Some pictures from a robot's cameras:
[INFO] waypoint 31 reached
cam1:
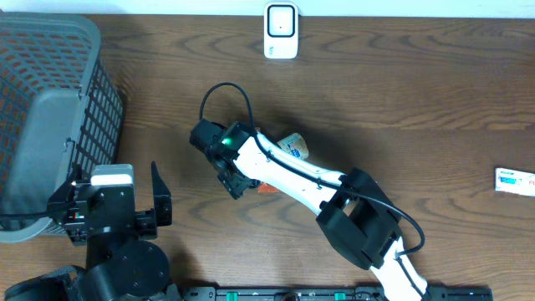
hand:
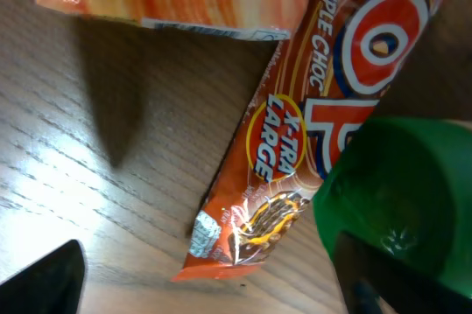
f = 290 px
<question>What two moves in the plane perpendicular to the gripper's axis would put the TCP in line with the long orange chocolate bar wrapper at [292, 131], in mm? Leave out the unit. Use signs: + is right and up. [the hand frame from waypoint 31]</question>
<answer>[+34, +36]</answer>
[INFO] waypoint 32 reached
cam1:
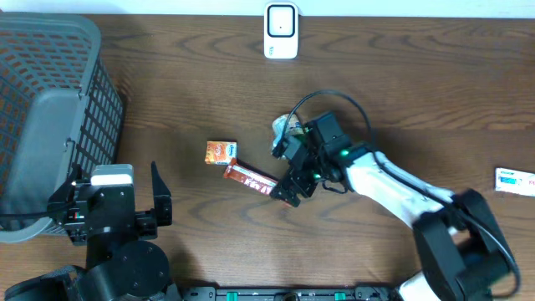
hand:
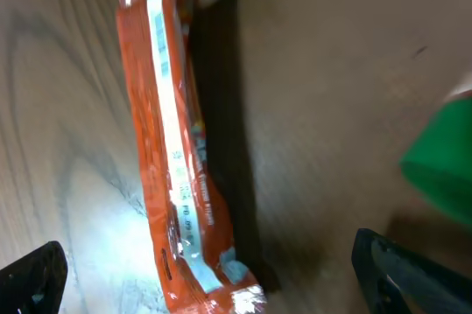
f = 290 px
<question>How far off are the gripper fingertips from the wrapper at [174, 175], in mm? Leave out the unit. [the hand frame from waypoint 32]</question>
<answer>38</answer>
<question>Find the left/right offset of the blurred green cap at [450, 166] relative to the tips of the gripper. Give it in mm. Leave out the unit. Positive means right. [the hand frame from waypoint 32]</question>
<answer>+99</answer>
